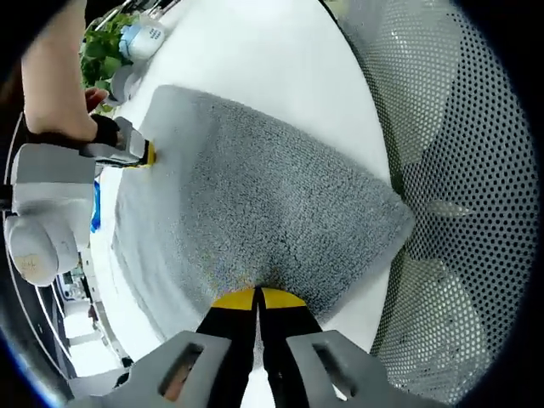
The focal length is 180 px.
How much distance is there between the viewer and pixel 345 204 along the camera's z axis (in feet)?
0.300

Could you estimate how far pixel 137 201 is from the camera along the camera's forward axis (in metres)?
0.215

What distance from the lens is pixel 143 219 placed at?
0.199 meters

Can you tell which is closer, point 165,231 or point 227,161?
point 227,161

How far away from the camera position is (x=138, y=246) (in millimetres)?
211

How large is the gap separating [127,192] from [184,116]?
18.2cm

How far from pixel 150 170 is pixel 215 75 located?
0.141 m

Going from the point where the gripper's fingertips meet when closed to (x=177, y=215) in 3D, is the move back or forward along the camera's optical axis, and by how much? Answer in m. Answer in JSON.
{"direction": "forward", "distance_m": 0.034}

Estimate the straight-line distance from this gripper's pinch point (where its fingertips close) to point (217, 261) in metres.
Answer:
0.036

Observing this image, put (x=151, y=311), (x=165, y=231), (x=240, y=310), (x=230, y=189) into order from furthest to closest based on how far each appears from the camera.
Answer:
(x=151, y=311)
(x=165, y=231)
(x=230, y=189)
(x=240, y=310)

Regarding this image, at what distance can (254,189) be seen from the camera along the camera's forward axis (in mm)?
118

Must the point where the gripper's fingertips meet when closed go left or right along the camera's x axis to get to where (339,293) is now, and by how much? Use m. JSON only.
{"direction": "right", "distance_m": 0.047}

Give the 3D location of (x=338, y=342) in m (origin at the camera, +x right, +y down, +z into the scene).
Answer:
(0.028, 0.052, 0.050)

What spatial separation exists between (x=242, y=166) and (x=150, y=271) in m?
0.192

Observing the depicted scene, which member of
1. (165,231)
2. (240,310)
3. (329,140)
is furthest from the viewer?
(165,231)

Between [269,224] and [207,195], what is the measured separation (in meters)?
0.058

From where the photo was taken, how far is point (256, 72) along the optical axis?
5.18 inches

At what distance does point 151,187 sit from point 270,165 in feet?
0.527

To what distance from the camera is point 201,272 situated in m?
0.142

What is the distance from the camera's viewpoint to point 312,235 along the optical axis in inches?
3.94

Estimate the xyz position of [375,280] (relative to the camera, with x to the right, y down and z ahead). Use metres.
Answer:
(0.067, 0.045, 0.087)

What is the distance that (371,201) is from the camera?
0.084 meters

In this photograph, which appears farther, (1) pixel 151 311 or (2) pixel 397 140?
(1) pixel 151 311

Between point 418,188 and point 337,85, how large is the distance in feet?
0.289

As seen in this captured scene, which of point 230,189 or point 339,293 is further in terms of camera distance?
point 230,189

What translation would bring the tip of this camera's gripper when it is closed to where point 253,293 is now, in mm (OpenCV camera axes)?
(-4, 1, -26)

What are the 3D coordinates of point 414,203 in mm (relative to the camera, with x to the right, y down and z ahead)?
(86, -2, 77)
